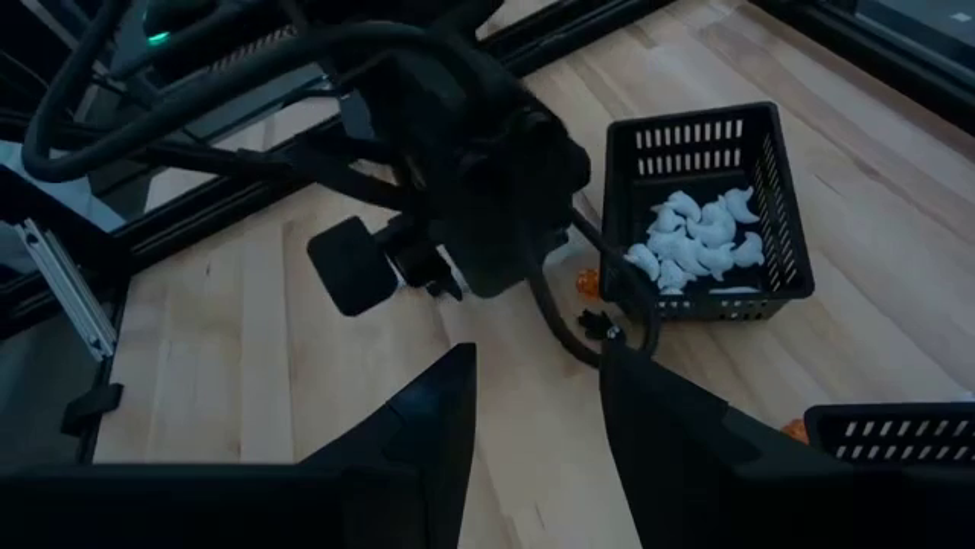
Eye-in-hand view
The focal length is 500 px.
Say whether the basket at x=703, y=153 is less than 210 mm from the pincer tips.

No.

